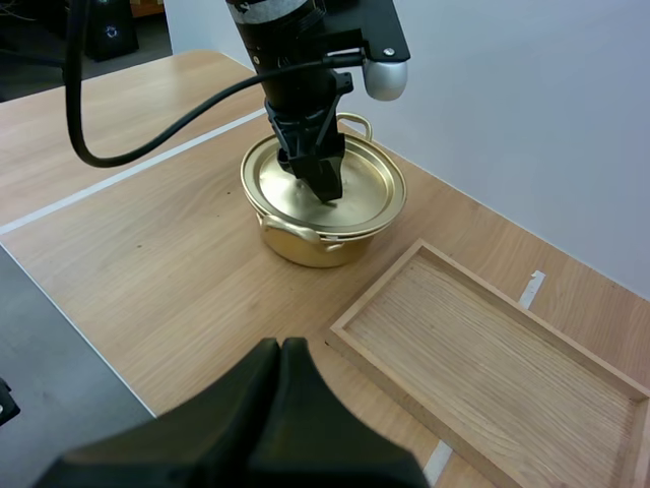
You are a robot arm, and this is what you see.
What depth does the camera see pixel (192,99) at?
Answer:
About 58.9 cm.
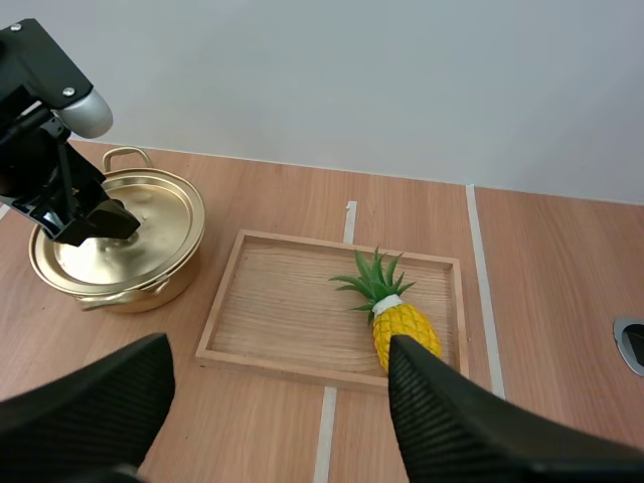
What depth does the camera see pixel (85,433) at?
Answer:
About 7.5 cm.
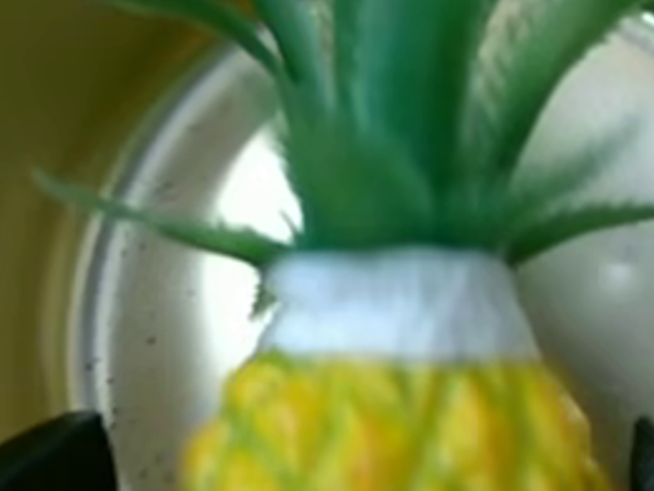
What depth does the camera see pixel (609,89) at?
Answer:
About 14.0 cm.
